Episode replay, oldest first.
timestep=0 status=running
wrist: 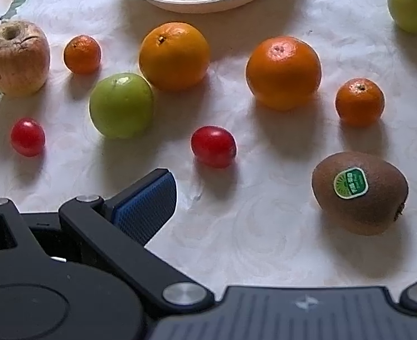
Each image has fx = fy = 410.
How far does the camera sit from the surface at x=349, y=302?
5.8 cm

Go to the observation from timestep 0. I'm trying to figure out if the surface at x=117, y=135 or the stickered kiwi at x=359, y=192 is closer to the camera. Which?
the stickered kiwi at x=359, y=192

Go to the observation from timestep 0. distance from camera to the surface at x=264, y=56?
29.3 cm

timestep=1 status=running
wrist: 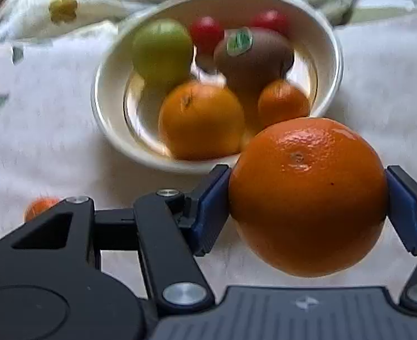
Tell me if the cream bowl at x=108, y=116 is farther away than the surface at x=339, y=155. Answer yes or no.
yes

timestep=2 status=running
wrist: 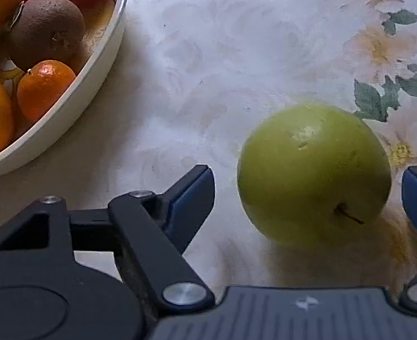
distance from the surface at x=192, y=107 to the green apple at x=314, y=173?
11.0 cm

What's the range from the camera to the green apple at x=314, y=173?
11.2 cm

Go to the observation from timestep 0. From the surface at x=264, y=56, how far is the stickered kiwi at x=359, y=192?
12.3 cm

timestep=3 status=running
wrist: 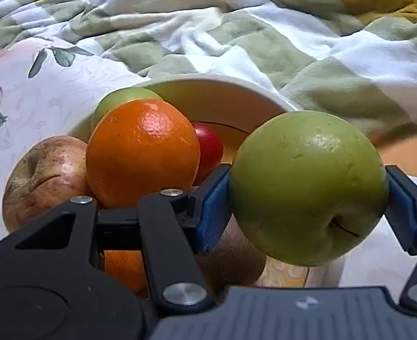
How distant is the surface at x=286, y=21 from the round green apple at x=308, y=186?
51.6 cm

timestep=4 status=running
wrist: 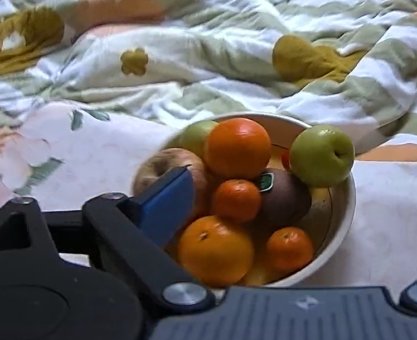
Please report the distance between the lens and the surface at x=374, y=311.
5.6 cm

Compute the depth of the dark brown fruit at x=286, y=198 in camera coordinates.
33.1 cm

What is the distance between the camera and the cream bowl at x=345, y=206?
32.9 cm

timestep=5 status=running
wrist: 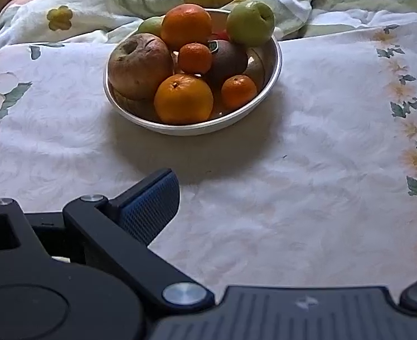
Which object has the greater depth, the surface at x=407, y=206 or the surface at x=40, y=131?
the surface at x=40, y=131

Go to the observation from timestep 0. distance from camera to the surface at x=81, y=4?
41.4 cm

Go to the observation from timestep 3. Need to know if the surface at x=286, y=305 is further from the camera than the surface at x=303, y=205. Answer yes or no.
no

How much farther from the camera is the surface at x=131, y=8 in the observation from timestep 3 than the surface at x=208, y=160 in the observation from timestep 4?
35.0 cm

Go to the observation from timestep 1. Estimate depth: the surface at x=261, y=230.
12.0 cm

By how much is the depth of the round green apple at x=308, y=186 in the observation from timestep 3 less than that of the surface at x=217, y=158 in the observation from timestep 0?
18.0 cm

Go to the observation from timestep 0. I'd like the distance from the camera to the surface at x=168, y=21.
37.9 cm

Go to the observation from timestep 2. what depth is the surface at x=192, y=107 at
21.0 cm

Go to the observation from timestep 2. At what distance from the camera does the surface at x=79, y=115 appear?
23.4 cm

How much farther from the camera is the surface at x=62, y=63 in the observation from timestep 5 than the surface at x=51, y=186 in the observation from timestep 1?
20.4 cm

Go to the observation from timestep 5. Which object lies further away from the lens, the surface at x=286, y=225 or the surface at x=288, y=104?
the surface at x=288, y=104

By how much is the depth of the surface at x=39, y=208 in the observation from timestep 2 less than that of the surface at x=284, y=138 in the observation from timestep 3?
2.5 cm

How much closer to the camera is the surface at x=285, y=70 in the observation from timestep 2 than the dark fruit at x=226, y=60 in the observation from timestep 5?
22.4 cm

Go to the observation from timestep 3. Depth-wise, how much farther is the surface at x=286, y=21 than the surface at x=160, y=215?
47.6 cm

